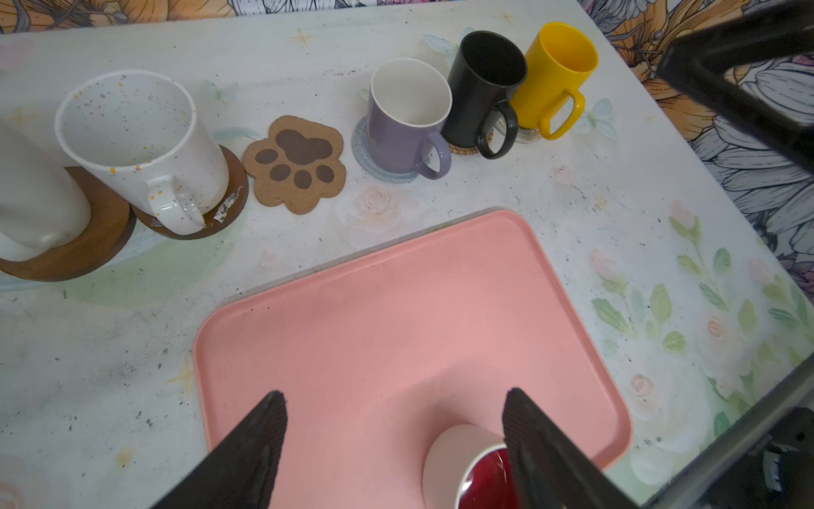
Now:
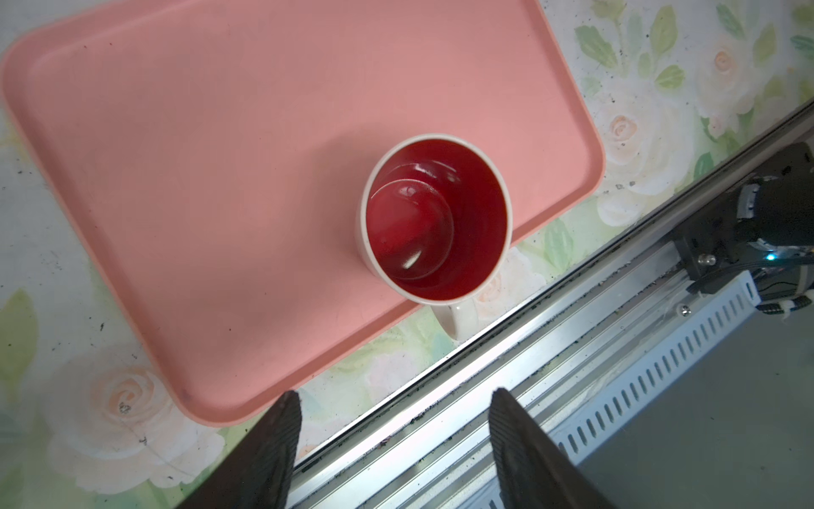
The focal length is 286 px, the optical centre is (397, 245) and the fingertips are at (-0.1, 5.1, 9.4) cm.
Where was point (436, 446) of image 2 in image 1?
out of view
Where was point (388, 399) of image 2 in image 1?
out of view
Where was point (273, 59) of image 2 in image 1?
[374, 322]
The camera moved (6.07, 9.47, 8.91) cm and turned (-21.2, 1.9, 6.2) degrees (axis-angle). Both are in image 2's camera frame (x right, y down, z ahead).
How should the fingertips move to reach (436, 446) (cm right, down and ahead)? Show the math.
In image 1: out of view, so can't triangulate
Depth ≈ 23.5 cm
Right of the camera ≈ 3.2 cm
Down from the camera ≈ 15.4 cm
Offset = (right, down, depth) − fingertips = (3.2, 15.4, 23.5) − (-0.1, 5.1, 9.4) = (3.3, 10.3, 14.1) cm
Between the fingers? no
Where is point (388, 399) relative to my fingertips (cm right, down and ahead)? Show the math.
In image 1: out of view, so can't triangulate
Depth ≈ 22.8 cm
Right of the camera ≈ -0.7 cm
Down from the camera ≈ 11.5 cm
Offset = (right, down, depth) − fingertips = (-0.7, 11.5, 22.8) − (-0.1, 5.1, 9.4) = (-0.6, 6.4, 13.4) cm
Between the fingers? no
